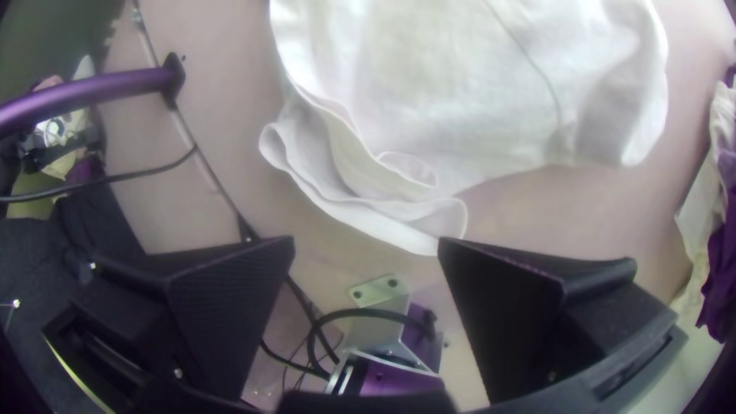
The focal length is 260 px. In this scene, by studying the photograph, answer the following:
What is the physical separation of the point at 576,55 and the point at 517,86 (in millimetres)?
39

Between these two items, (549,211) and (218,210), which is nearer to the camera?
(549,211)

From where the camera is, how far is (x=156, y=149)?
0.872 feet

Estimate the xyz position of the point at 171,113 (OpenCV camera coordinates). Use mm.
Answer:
(-229, -72, 236)

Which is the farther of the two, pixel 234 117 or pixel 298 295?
pixel 298 295

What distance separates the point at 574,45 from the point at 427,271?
0.19 meters

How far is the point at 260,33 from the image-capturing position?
17.6 cm

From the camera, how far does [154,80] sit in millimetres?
188

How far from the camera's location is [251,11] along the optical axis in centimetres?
17.2

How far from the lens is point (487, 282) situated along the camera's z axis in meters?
0.07

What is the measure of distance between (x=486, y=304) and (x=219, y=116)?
0.25 metres

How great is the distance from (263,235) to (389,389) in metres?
0.18

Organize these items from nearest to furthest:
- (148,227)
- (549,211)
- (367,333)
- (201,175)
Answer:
(549,211) < (367,333) < (201,175) < (148,227)

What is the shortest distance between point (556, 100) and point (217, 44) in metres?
0.26

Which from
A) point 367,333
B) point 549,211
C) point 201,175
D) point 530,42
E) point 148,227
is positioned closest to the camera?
point 530,42

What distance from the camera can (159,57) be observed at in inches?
8.64

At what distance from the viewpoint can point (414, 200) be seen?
14.5cm

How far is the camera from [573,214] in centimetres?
15.1

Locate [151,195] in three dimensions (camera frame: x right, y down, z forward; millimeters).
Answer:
(-341, 30, 308)

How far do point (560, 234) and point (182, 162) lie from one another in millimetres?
382

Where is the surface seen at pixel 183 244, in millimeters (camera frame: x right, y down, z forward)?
(-277, 102, 313)

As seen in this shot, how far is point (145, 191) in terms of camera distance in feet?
1.03

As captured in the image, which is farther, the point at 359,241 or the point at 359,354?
the point at 359,241
